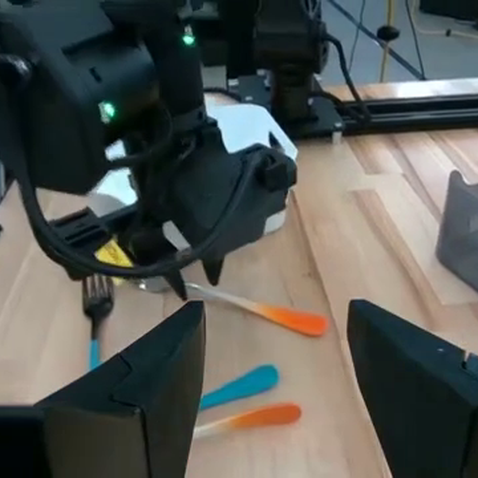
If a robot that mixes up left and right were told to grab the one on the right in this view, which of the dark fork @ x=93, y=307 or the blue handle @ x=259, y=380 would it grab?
The dark fork
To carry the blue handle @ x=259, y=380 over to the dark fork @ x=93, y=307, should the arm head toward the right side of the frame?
No
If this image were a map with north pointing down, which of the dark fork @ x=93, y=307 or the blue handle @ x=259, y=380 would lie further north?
The blue handle
